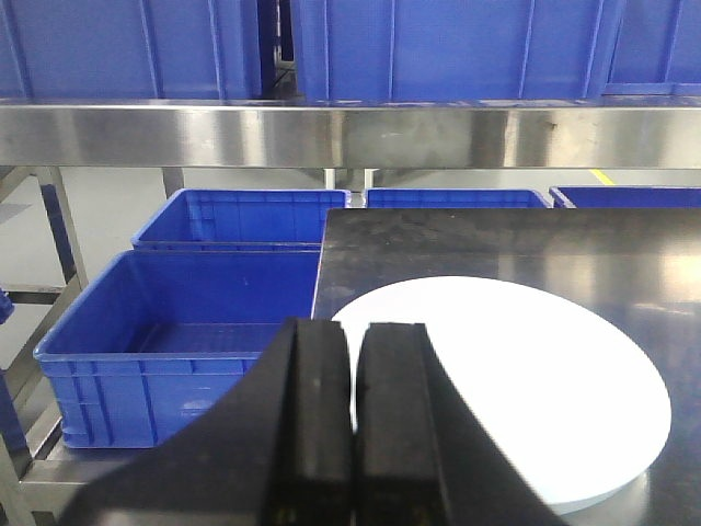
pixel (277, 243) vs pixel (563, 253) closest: Pixel (563, 253).
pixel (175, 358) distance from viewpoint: 73.0cm.
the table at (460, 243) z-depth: 48.3cm.
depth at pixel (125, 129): 52.4cm.
